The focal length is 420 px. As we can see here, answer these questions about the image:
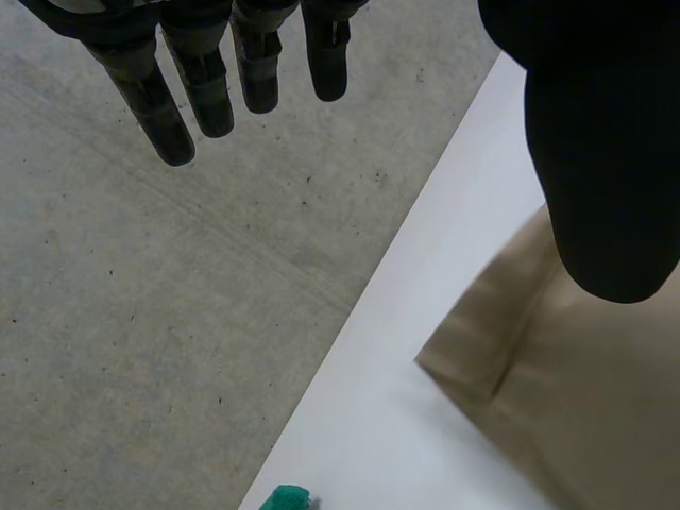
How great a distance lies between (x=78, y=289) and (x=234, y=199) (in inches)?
9.39

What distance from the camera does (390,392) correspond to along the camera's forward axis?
380mm

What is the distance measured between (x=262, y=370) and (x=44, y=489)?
29.6cm

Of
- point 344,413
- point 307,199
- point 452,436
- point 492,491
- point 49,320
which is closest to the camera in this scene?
point 492,491

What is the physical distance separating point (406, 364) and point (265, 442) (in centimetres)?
31.4

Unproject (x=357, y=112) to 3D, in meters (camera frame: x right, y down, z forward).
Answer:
(0.027, -0.243, 0.692)

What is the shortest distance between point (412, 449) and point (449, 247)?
228 mm

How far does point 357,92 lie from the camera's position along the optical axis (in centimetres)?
69.5

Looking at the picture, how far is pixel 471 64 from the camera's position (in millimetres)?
772

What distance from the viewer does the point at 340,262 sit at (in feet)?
2.150

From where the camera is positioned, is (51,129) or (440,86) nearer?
(51,129)

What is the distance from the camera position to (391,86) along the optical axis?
0.716m

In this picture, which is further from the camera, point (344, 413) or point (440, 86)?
point (440, 86)

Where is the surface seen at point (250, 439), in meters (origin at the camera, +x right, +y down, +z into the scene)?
(-0.128, 0.256, 0.587)

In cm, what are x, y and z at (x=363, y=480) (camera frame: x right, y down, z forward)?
(1.8, 17.8, 33.2)

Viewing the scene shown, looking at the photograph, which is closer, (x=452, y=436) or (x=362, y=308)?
(x=452, y=436)

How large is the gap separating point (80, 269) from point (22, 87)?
0.831 feet

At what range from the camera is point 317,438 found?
0.469 meters

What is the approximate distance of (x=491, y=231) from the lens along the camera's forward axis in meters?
0.393

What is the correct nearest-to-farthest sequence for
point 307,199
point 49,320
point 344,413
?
1. point 344,413
2. point 49,320
3. point 307,199

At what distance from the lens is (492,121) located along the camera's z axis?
58.8 centimetres

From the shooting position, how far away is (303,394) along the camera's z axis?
2.017ft

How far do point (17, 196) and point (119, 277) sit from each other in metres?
0.162
